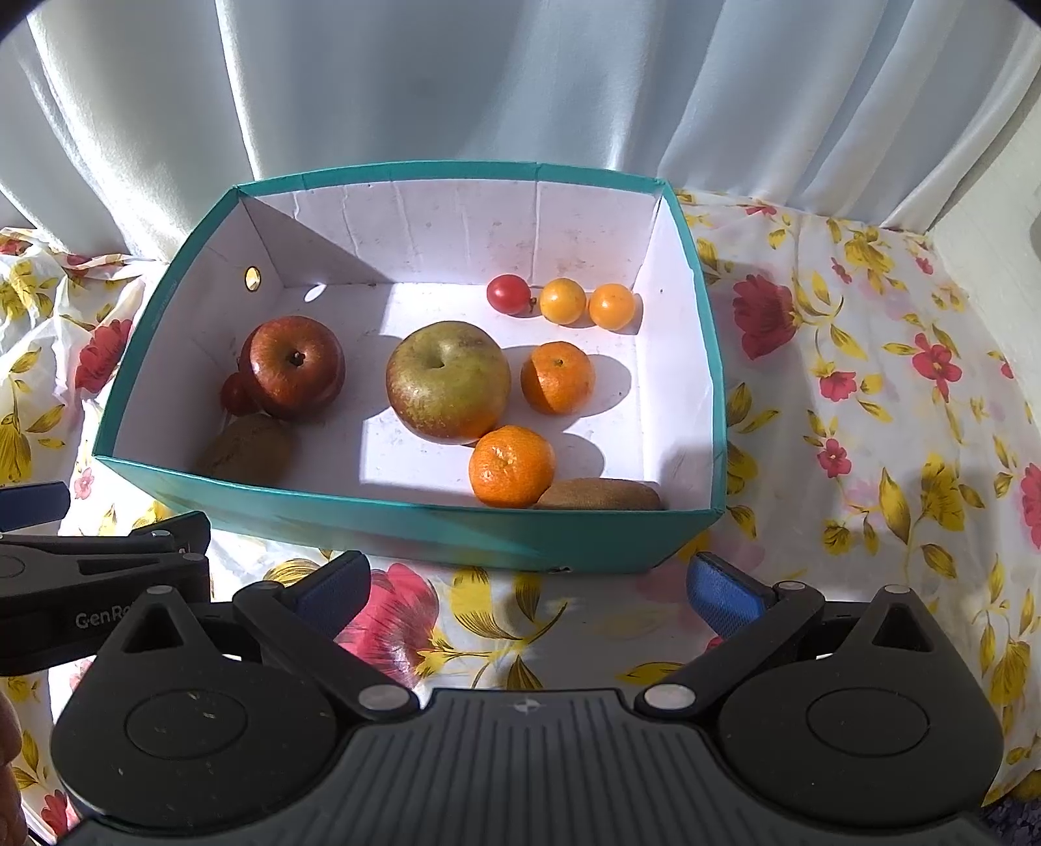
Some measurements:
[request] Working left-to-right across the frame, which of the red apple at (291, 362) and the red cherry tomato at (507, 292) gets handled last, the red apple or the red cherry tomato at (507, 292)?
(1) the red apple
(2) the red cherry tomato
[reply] (2)
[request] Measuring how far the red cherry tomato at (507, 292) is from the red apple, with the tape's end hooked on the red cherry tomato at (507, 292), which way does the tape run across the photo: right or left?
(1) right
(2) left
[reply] (2)
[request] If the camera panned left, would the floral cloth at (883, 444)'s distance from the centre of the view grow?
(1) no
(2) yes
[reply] (2)
